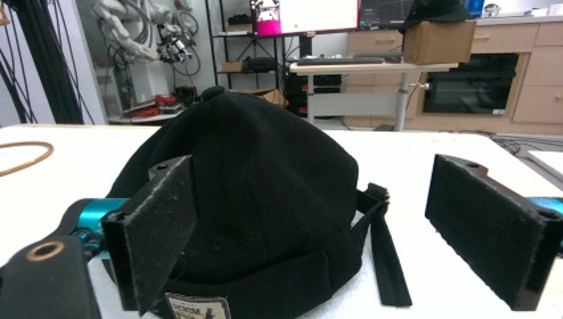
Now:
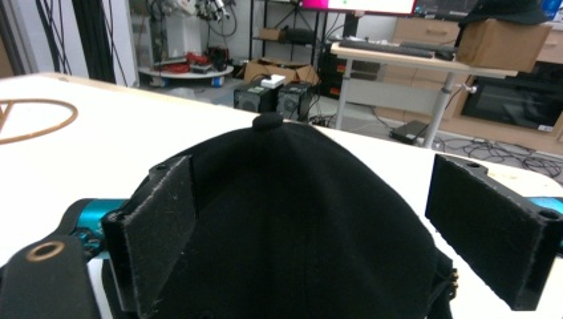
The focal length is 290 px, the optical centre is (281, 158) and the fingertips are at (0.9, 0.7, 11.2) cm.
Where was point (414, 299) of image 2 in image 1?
[341, 198]
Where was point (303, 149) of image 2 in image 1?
[239, 103]
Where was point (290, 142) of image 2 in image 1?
[229, 101]
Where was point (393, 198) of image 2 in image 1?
[320, 135]
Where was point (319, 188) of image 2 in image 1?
[253, 124]
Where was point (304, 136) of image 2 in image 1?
[241, 96]
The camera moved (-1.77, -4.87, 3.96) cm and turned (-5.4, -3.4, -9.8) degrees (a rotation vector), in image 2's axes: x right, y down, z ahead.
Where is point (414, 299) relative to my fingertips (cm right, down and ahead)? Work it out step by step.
Match in image 1: (341, 198)
Lens distortion: small
Without the rotation = (341, 198) rotated by (5.4, 3.4, 9.8) degrees = (353, 182)
Disparity in y = 182 - 299 = -117 px
Pixels from centre = 182 - 158 = 24 px
Depth = (focal length · move down - pixels from centre · move ahead) / disparity = (290 · (-4.87) - 24 · 3.96) / (-117) = (-1412.3 - 95.04) / (-117) = -1507.34 / (-117) = 12.9 cm
Right of the camera ≈ 6.0 cm
Down from the camera ≈ 6.3 cm
From the fingertips = (right, down, depth) - fingertips = (6.0, 6.3, 12.9) - (0.9, 0.7, 11.2) = (5.1, 5.6, 1.7) cm
Between the fingers? no
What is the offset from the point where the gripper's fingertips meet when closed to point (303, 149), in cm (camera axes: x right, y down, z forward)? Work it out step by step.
Match in image 1: (239, 103)
Lens distortion: small
Without the rotation = (239, 103) rotated by (5.4, 3.4, 9.8) degrees = (268, 70)
Disparity in y = 70 - 149 = -79 px
Pixels from centre = 70 - 158 = -88 px
Depth = (focal length · move down - pixels from centre · move ahead) / disparity = (290 · (-4.87) - (-88) · 3.96) / (-79) = (-1412.3 - (-348.48)) / (-79) = -1063.82 / (-79) = 13.5 cm
Right of the camera = (x - centre x) · depth / focal length = (303 - 281) · 13.5 / 290 = 1.0 cm
Down from the camera = (y - centre y) · depth / focal length = (149 - 158) · 13.5 / 290 = -0.4 cm
From the fingertips = (right, down, depth) - fingertips = (1.0, -0.4, 13.5) - (0.9, 0.7, 11.2) = (0.1, -1.1, 2.3) cm
Between the fingers? no
